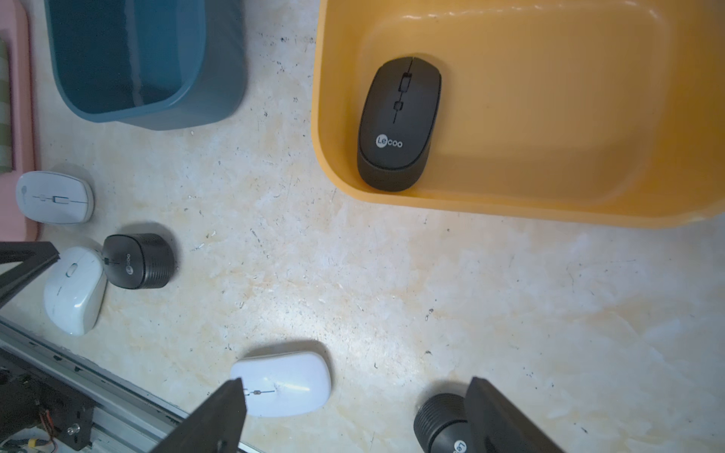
Operator: If x-coordinates increased from the right edge toward the left edge, would the white mouse at <288, 385> have a lower x-coordinate than the matte black mouse at <404, 95>?
Robot: No
Operator: If the aim is to nudge the white mouse at <288, 385> so it ends up further from the matte black mouse at <404, 95>, should the gripper contact the white mouse at <288, 385> on its right or left side from the camera's perspective?
Robot: Right
